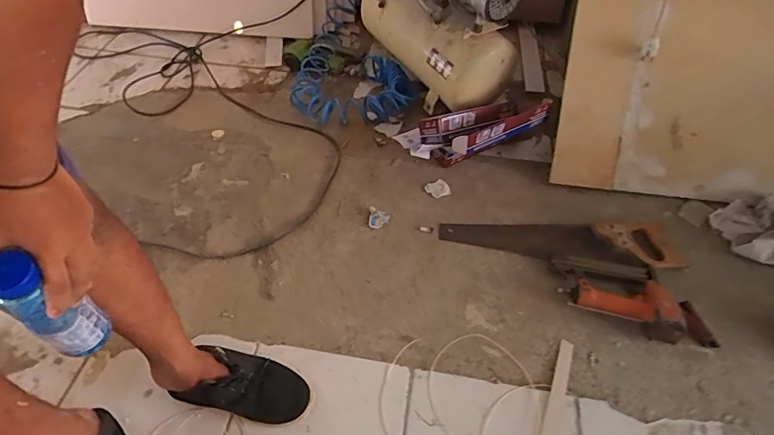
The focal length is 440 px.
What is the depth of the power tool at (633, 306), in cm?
95.1
